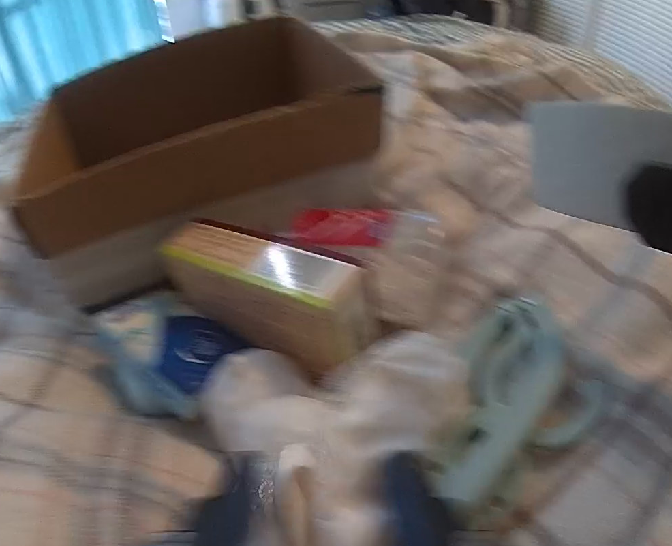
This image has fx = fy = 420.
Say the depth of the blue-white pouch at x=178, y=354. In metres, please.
0.182

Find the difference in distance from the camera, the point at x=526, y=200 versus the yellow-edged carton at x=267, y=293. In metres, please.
0.077

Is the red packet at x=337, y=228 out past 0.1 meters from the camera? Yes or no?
Yes.

